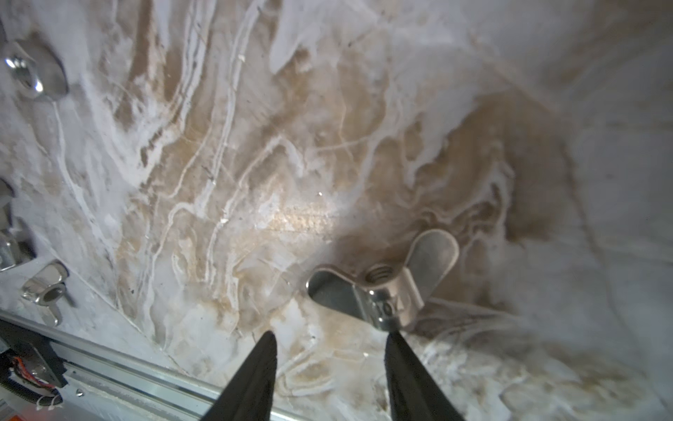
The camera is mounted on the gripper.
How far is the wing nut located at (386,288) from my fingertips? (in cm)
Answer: 3.5
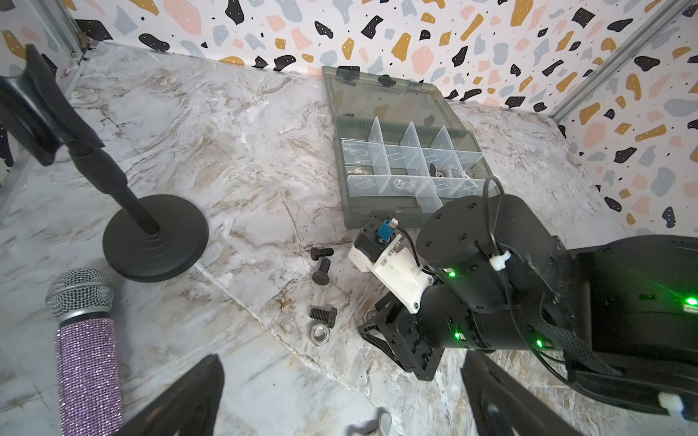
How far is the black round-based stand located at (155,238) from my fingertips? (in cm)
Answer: 31.9
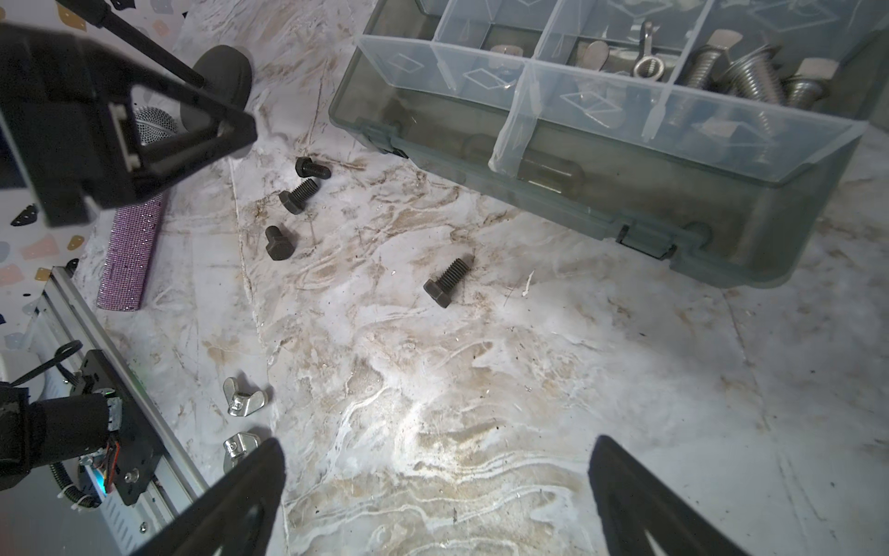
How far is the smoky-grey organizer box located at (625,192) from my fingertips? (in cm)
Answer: 19.3
